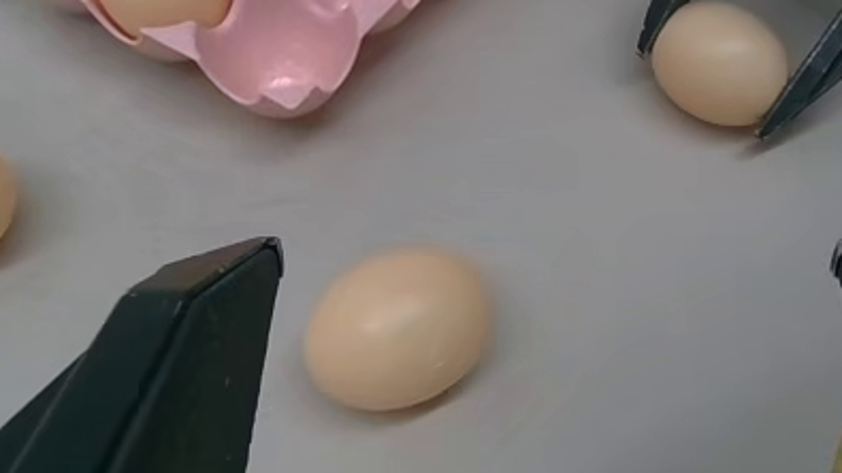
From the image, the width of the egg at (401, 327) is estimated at 4.8 cm.
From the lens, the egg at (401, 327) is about 19.8 cm away.
